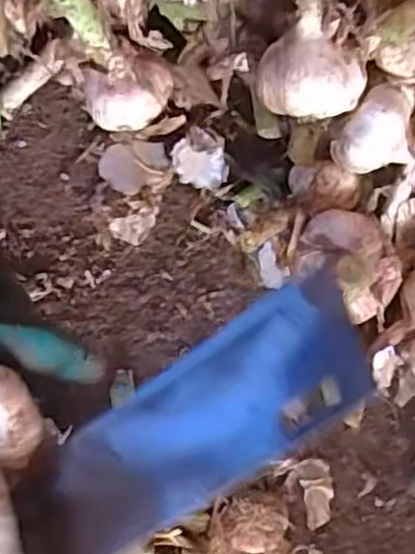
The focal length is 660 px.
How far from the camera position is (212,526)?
0.42 meters

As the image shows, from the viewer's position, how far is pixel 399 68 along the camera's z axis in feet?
1.37

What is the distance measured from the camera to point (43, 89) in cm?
52.5

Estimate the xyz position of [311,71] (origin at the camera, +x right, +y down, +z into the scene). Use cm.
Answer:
(6.3, -12.4, 40.5)

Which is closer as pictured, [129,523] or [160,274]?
[129,523]

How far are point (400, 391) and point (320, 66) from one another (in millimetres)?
225

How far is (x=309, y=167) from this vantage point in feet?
1.51

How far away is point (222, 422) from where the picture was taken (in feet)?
0.66

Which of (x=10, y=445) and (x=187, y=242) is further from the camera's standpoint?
(x=187, y=242)

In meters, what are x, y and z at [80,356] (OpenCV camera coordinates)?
(-0.046, 0.029, 0.241)

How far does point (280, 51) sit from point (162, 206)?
0.14 meters

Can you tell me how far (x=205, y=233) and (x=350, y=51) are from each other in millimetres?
162

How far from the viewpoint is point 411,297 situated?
45.0 centimetres

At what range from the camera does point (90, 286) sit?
1.587 feet

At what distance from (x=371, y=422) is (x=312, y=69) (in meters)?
0.24

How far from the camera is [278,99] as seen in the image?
16.43 inches

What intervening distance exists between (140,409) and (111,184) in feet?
0.98

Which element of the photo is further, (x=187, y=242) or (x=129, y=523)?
(x=187, y=242)

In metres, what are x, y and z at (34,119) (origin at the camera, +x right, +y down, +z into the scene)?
(-0.134, -0.121, 0.519)

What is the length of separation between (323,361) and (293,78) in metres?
0.26

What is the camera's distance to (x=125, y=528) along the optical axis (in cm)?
20.6
